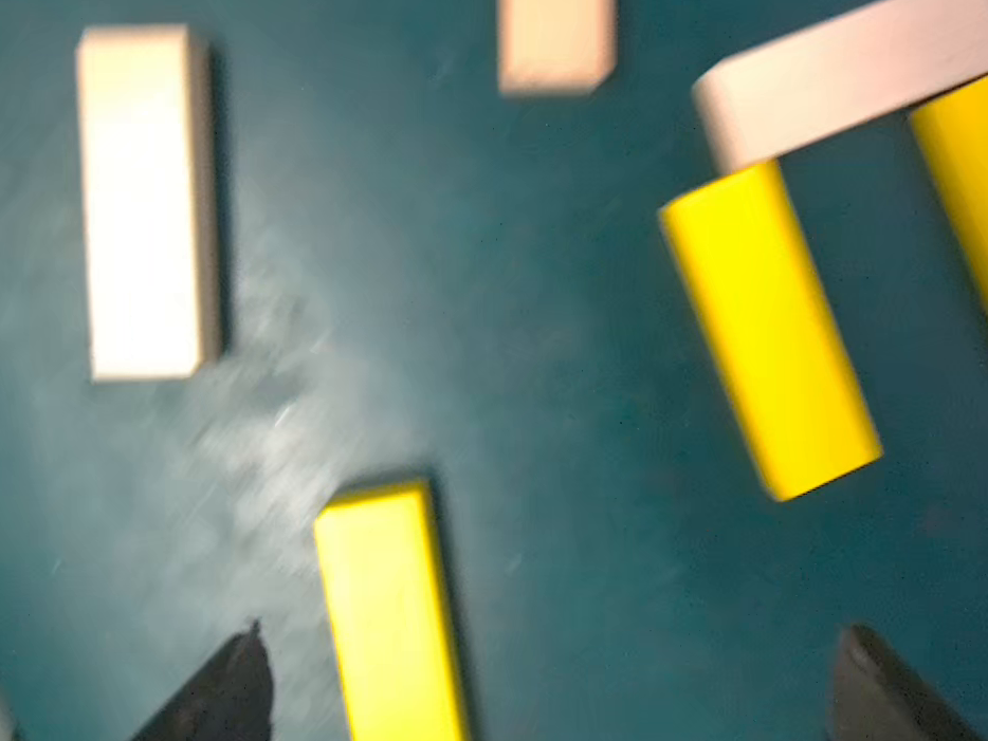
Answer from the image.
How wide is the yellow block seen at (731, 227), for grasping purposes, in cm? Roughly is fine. I'd estimate 4 centimetres.
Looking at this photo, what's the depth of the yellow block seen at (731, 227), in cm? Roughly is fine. Its depth is about 21 centimetres.
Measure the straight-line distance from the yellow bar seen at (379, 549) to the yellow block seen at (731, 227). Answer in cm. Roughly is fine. I get 14 centimetres.
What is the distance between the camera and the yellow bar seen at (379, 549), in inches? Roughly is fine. About 8 inches.
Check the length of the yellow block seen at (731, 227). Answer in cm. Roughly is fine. 9 centimetres or so.
